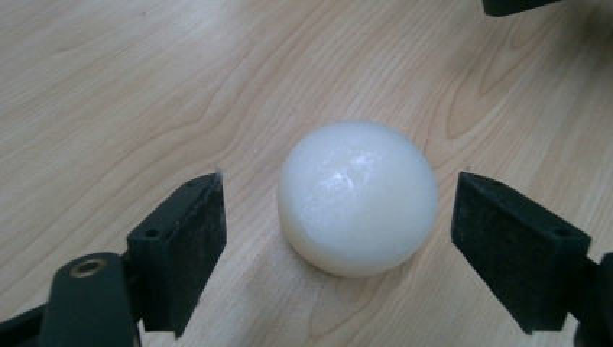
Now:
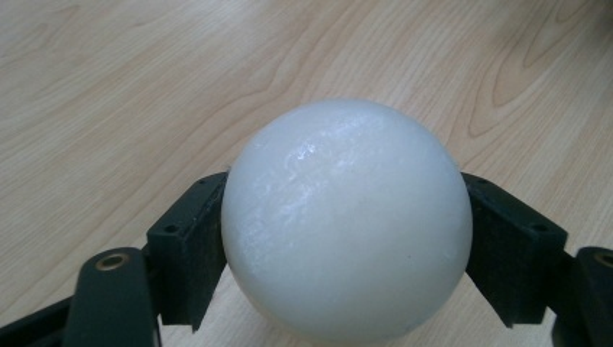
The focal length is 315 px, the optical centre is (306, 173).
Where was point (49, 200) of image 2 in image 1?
out of view
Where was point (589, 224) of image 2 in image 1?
hidden
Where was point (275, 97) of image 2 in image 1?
[207, 130]
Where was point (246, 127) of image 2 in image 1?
[171, 165]
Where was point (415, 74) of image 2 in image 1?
[363, 103]
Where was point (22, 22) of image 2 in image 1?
out of view
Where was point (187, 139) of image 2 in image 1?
[102, 179]
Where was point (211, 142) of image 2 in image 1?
[130, 182]
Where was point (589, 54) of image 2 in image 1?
[545, 81]
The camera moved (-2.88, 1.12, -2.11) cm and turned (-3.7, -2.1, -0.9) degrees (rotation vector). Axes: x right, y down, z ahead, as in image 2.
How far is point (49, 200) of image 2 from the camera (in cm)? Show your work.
Same point in image 1: out of view, so can't triangulate
Estimated depth: about 17.4 cm
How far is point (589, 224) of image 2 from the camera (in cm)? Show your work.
Same point in image 1: hidden, so can't triangulate
Estimated depth: about 16.2 cm
